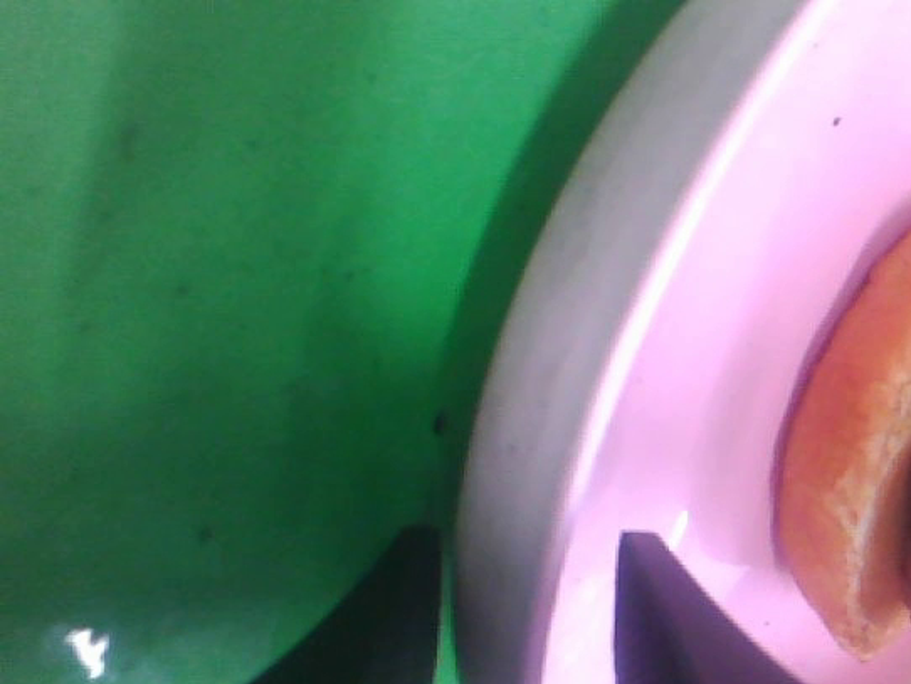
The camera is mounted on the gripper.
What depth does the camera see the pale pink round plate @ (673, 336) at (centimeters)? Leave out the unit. 13
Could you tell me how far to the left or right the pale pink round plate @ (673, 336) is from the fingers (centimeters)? right 2
